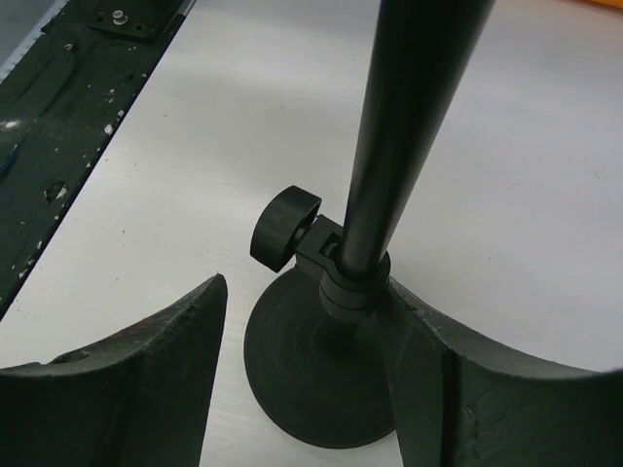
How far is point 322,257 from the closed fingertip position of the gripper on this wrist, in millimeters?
41

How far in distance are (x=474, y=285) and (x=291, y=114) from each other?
0.196m

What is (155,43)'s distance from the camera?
0.353 m

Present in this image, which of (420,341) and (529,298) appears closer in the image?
(420,341)

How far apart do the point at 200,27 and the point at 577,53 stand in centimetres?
35.3

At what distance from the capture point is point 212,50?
13.80 inches

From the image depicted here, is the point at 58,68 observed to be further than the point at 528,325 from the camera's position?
Yes

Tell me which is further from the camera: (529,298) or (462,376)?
(529,298)

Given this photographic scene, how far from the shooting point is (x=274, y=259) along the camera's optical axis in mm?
119

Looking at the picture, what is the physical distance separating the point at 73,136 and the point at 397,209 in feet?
1.061

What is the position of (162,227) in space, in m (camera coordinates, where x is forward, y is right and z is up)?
(0.278, -0.109, 0.007)

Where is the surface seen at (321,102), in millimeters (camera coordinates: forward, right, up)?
(324, 9, 114)

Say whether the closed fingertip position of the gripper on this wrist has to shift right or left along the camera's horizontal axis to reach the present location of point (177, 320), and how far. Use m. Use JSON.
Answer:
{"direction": "left", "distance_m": 0.031}

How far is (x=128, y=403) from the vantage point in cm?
6.8

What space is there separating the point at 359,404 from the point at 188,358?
0.146 m

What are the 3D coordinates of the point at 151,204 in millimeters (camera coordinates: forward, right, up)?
(286, -120, 24)

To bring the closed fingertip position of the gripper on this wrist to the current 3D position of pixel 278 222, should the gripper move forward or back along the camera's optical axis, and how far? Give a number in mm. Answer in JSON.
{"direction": "back", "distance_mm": 31}

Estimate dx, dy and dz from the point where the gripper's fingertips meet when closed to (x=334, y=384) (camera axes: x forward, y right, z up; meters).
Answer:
(0.073, 0.017, -0.066)

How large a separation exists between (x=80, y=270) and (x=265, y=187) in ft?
0.470

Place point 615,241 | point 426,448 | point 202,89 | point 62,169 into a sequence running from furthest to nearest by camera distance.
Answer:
point 202,89, point 62,169, point 615,241, point 426,448

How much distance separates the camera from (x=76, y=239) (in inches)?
10.80

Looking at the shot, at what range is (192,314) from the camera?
10.5 cm

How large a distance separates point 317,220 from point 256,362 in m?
0.144

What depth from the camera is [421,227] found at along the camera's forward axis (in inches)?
10.88

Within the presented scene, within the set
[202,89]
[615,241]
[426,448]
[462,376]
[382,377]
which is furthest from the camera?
[202,89]

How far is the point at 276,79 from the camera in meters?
0.335

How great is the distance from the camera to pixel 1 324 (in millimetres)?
250
